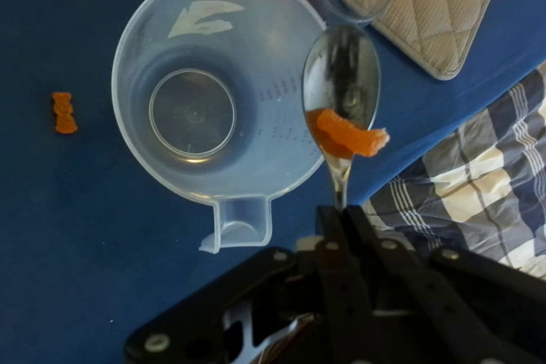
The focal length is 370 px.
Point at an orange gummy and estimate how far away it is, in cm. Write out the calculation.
Location: (362, 142)
Edges: (316, 121), (383, 146)
Span in the image = √((383 − 316)² + (146 − 121)²) = 72 px
True span ≈ 3.2 cm
Distance from the camera = focal length × true span ÷ span in the image = 370 × 3.2 ÷ 72 = 16.4 cm
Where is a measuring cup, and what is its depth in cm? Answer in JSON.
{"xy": [207, 69], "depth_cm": 31.4}
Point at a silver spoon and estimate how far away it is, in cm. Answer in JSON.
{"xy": [342, 63], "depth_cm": 16.4}
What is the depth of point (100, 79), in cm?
27.8
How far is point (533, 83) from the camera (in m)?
0.788
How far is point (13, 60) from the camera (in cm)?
25.4
